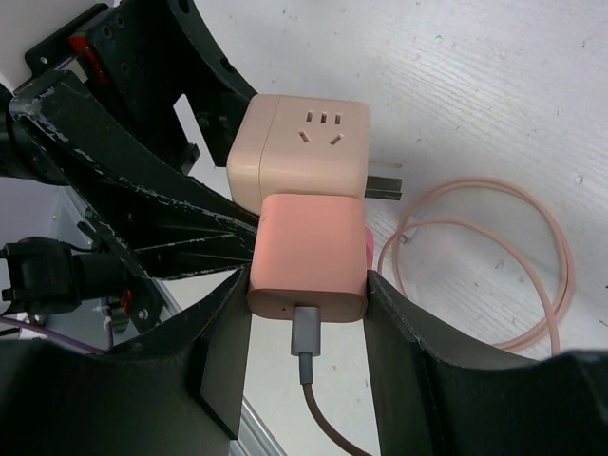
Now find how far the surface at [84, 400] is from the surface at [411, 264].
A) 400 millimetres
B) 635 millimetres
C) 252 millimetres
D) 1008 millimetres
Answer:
C)
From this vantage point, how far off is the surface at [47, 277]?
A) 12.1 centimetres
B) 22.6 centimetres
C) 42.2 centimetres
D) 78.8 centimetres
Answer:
C)
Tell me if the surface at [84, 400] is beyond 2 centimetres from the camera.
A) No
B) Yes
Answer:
B)
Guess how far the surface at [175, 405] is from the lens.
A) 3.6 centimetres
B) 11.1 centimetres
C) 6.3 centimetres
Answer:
C)
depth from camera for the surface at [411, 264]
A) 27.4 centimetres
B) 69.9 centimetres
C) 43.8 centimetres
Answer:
A)
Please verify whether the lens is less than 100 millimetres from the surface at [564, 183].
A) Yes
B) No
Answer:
B)
